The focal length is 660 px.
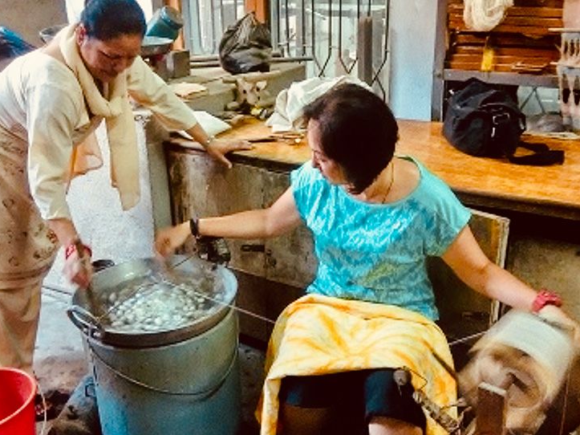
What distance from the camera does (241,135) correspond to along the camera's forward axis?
3.19 meters

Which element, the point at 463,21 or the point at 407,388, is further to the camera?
the point at 463,21

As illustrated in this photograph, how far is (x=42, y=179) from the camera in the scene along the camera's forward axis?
7.37ft

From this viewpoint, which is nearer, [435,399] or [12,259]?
[435,399]

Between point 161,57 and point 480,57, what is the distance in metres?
1.65

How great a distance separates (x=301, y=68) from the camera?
13.7 feet

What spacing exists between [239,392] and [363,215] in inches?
35.4

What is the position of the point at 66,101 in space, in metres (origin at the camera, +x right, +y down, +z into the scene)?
(-0.77, -0.40, 2.28)

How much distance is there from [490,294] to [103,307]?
53.0 inches

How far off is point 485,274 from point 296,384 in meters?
0.70

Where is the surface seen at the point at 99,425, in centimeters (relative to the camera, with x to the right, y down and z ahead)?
(-78, 85, 272)

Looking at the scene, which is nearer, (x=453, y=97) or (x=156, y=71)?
(x=453, y=97)

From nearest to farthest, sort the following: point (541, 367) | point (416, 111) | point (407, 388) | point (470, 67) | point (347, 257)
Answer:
point (541, 367)
point (407, 388)
point (347, 257)
point (470, 67)
point (416, 111)

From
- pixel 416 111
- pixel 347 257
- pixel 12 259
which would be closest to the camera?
pixel 347 257

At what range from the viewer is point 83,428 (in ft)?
8.69

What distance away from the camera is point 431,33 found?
431cm

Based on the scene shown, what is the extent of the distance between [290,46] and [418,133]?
2.17 meters

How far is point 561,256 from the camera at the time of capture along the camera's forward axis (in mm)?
2507

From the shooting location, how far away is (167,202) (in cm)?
321

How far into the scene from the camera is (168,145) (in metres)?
3.10

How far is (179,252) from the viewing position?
8.79 ft

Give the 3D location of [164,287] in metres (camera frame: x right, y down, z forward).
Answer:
(-0.47, 0.26, 2.48)

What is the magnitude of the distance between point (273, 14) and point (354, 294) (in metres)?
3.34
